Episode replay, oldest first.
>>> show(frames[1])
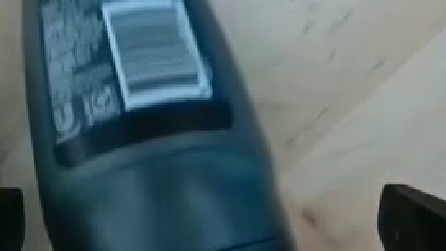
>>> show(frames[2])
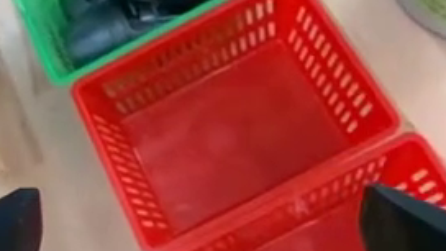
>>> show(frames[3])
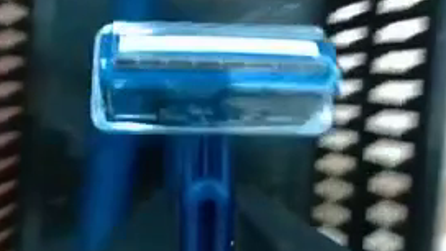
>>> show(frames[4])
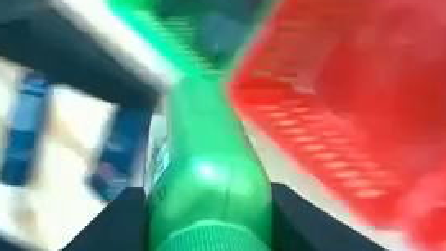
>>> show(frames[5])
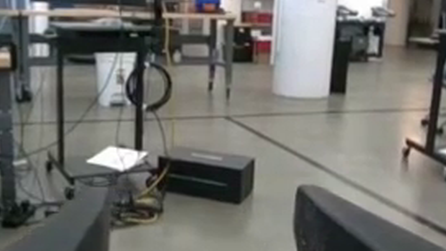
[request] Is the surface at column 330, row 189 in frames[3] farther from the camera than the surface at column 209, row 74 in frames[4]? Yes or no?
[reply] No.
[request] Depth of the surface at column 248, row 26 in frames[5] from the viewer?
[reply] Around 657.9 cm.
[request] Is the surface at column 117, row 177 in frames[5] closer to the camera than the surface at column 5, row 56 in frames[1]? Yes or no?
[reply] No.
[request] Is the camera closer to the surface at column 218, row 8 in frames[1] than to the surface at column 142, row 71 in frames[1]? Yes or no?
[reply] No.
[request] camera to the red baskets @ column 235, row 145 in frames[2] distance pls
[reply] Around 34.9 cm.
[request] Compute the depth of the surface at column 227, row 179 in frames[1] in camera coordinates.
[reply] Around 9.1 cm.
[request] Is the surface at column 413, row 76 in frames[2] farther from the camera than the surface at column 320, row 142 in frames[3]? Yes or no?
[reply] Yes.
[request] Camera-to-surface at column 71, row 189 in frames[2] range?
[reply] Around 34.7 cm.
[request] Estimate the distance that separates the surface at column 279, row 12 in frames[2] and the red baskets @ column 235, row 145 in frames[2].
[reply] Around 8.8 cm.
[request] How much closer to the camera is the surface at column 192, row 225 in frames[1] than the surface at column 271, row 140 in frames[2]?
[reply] 26.2 cm.
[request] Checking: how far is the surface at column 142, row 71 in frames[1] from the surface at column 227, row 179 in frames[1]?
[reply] Around 2.4 cm.
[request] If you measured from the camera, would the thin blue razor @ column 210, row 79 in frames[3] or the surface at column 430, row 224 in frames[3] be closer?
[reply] The thin blue razor @ column 210, row 79 in frames[3].
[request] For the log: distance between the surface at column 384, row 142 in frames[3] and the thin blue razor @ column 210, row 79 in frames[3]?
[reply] Around 5.2 cm.
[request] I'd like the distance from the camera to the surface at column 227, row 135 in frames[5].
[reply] Around 451.7 cm.
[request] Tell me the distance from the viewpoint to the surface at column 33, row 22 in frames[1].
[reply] Around 10.2 cm.
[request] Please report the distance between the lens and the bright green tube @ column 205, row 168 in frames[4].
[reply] Around 9.4 cm.
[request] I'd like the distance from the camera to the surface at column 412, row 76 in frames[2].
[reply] Around 35.9 cm.
